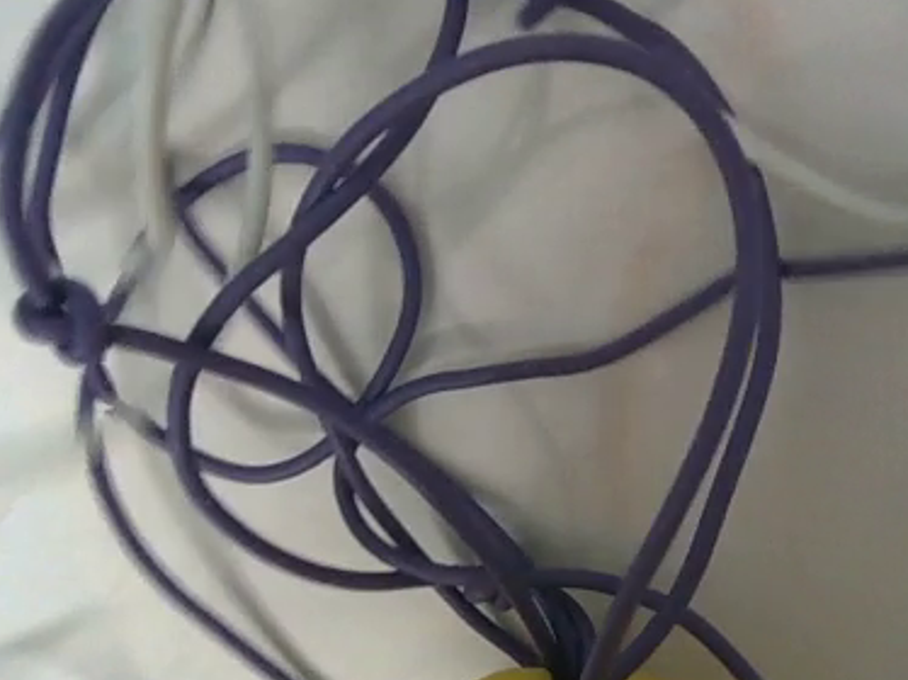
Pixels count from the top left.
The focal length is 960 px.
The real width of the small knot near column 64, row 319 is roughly 1.0 centimetres.
